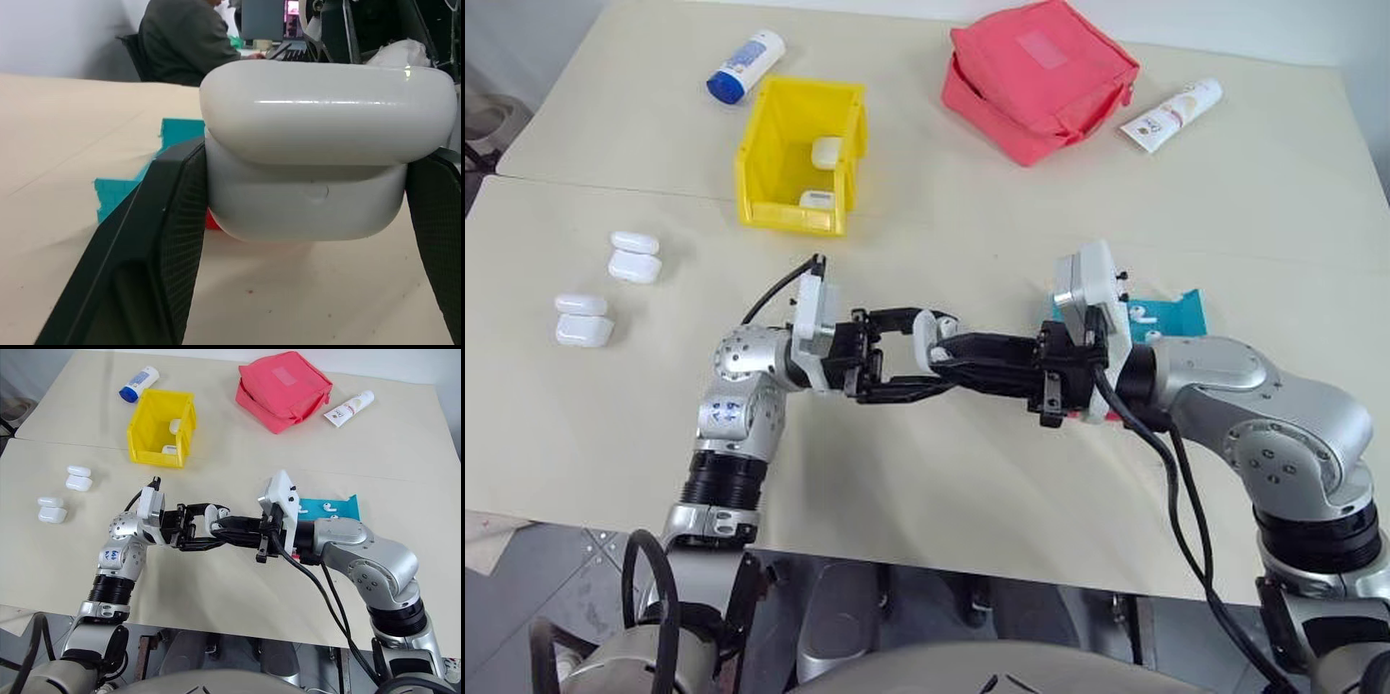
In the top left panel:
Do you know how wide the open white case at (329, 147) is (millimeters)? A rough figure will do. Approximately 51mm
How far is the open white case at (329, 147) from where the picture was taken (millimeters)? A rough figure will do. Approximately 77mm
